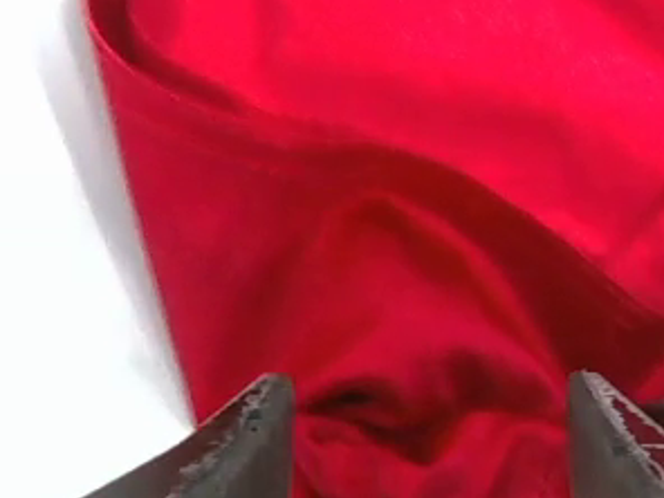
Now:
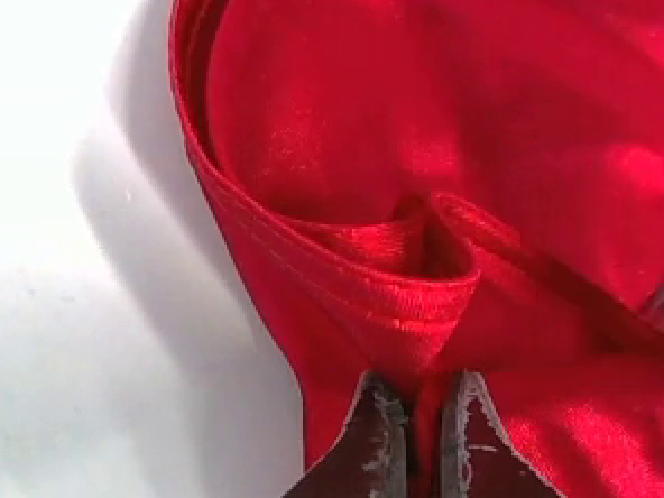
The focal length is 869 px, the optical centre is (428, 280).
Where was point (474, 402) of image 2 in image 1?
on the gripper
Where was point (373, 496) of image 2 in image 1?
on the gripper
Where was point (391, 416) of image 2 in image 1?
on the gripper
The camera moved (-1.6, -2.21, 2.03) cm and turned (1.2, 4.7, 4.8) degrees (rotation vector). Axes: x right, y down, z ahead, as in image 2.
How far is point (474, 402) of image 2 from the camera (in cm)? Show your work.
Same point in image 1: it moves with the camera, so can't triangulate
Estimated depth: about 12.4 cm
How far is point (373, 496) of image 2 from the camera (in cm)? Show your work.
Same point in image 1: it moves with the camera, so can't triangulate
Estimated depth: about 9.0 cm
